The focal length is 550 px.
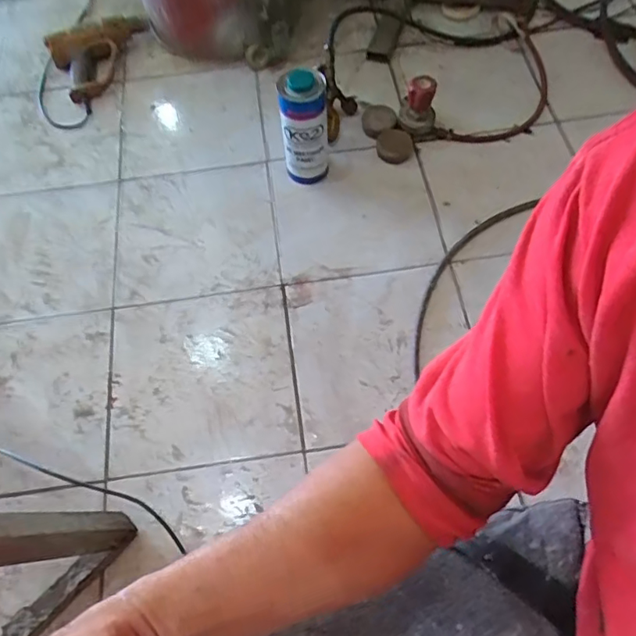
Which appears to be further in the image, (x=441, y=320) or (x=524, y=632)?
(x=441, y=320)

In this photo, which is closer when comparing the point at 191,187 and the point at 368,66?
the point at 191,187

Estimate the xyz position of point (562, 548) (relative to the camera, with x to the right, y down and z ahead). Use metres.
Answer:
(0.205, 0.193, 0.461)

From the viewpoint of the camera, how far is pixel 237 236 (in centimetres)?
101.8

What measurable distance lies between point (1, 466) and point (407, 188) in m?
0.845

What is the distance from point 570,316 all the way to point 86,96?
1229 mm

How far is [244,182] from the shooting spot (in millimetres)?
1091

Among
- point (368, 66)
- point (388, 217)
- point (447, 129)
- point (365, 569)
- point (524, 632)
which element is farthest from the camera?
point (368, 66)

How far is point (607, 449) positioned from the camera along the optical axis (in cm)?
30.7

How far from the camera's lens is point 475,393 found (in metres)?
0.344

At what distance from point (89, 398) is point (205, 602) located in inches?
24.65

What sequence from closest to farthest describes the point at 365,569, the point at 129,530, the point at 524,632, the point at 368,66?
the point at 365,569 < the point at 524,632 < the point at 129,530 < the point at 368,66

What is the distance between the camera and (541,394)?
0.310 m

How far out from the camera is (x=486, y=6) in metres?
1.342

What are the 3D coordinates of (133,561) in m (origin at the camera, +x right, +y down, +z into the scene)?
(-0.255, 0.338, 0.761)

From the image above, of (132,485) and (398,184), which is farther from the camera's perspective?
(398,184)

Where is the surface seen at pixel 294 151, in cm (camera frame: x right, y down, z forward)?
(-4.5, -31.2, 103.0)

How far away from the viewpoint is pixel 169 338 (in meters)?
0.921

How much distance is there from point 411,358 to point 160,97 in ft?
2.760

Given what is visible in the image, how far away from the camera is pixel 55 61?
1.257 meters

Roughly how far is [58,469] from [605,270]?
0.819 meters

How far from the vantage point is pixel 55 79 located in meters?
1.197

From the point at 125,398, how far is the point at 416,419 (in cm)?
62.4
